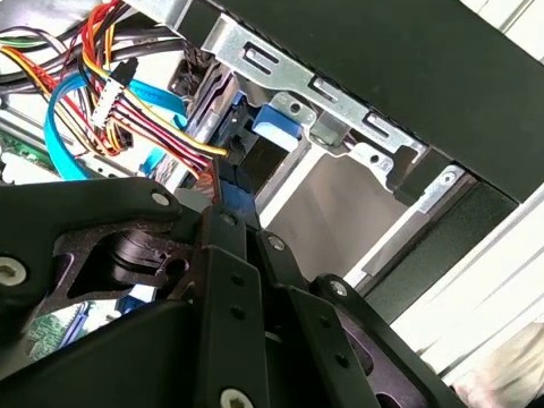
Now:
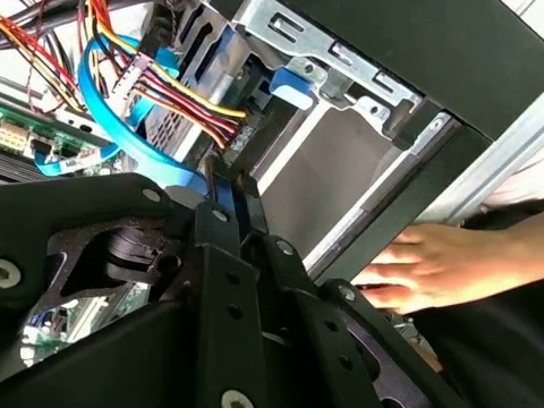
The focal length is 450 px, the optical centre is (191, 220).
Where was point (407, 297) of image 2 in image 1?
hidden
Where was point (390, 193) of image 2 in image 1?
[396, 255]
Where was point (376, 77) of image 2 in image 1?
[367, 119]
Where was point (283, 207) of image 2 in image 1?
hidden
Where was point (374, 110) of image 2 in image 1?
[374, 159]
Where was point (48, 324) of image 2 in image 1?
hidden
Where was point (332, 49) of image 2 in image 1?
[313, 84]
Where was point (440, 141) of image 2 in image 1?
[452, 198]
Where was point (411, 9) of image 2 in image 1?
[398, 43]
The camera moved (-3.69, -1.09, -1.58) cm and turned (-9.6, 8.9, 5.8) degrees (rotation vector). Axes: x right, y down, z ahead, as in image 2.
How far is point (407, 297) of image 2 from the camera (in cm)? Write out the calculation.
Same point in image 1: hidden, so can't triangulate
Depth by eye ≈ 44.9 cm
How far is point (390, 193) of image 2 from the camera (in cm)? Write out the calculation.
Same point in image 1: (396, 255)
Lens distortion: small
Without the rotation = (396, 255) rotated by (9.6, -8.9, -5.8) degrees = (316, 163)
Disparity in x = 316 - 390 = -74 px
Pixels from centre = 316 - 191 = 125 px
Depth = (focal length · move right - pixels from centre · move ahead) / disparity = (450 · (-3.69) - 125 · (-1.58)) / (-74) = (-1660.5 - (-197.5)) / (-74) = -1463 / (-74) = 19.8 cm
